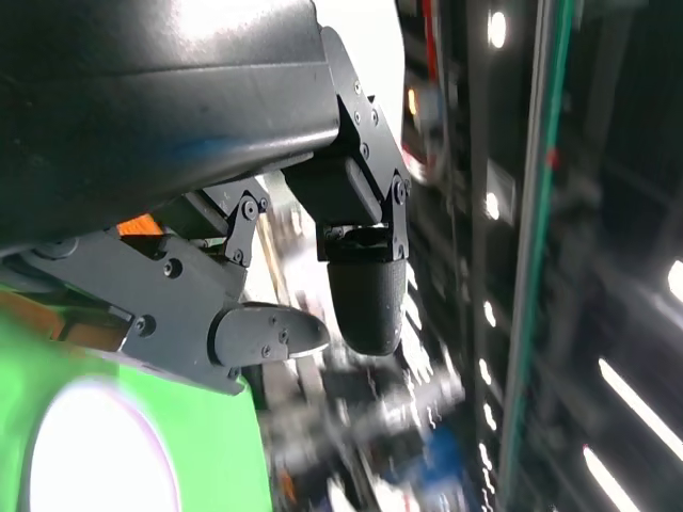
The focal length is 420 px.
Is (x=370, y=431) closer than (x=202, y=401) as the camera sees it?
No

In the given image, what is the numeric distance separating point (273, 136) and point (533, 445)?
638.4cm

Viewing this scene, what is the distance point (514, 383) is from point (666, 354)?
2044mm

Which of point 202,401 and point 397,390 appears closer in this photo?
point 202,401

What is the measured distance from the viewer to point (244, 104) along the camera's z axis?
67 millimetres

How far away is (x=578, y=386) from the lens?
4295 mm

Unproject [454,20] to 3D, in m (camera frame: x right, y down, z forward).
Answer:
(0.914, -2.048, 3.595)

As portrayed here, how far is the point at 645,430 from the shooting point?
3.692 m

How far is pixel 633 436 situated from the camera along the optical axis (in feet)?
12.640

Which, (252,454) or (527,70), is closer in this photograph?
(252,454)

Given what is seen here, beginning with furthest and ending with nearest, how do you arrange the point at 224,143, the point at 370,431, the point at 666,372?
the point at 666,372 → the point at 370,431 → the point at 224,143

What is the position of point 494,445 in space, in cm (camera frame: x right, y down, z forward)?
(213.0, 274.3, 606.5)

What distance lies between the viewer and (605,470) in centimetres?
426.3

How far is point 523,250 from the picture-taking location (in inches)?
148.49

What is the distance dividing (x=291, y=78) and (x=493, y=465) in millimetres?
7229

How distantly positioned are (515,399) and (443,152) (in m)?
3.181

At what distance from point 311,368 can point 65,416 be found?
1.718m

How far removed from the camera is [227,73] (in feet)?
0.208

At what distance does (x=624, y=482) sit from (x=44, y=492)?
5295 mm

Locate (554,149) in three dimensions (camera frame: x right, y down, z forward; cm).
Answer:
(161.3, -84.2, 326.2)

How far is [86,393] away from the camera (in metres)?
0.393

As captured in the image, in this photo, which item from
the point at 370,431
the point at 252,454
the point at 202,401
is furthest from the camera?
the point at 370,431

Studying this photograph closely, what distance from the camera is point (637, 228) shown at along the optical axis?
3032 mm
